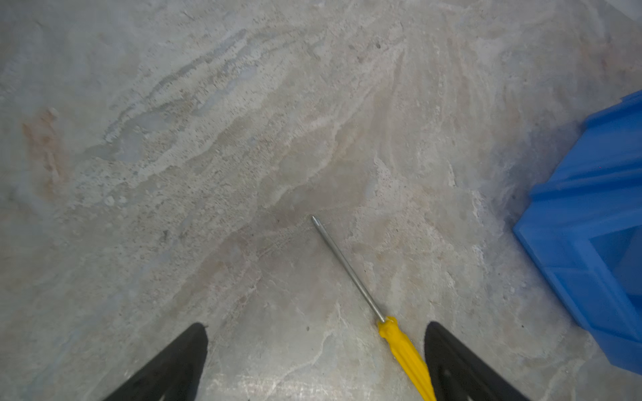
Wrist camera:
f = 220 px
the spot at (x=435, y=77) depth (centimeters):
23.4
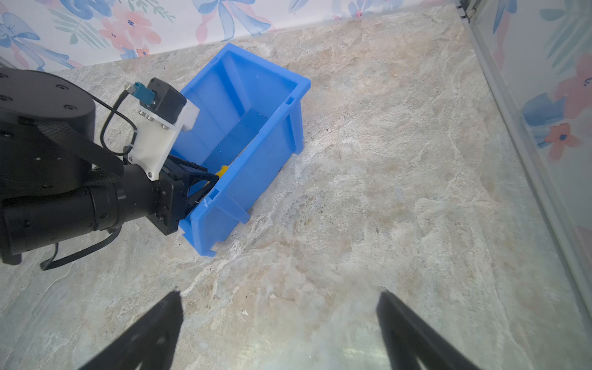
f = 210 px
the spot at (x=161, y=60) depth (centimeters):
51.6
